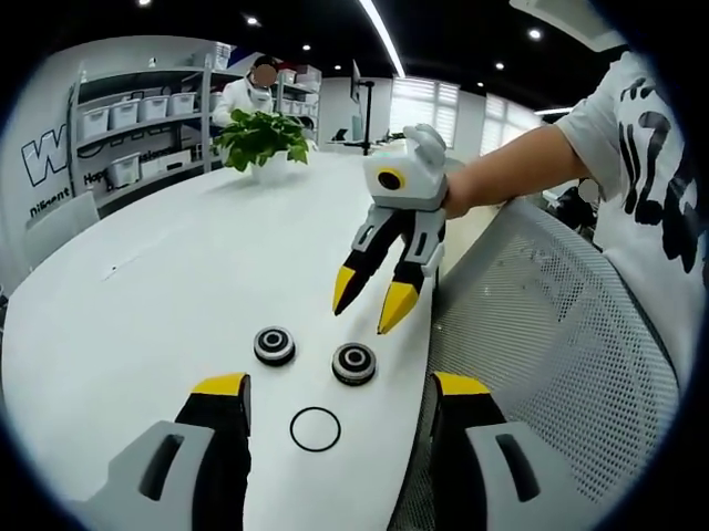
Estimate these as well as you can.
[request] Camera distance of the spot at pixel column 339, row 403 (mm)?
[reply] 190
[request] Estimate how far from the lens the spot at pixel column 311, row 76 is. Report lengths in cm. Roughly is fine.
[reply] 320
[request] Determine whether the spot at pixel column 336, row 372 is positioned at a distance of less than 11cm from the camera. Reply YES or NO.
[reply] NO.
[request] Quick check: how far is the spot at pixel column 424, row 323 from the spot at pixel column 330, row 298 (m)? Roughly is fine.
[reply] 0.13
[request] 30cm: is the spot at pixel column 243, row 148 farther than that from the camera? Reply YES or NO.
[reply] YES.
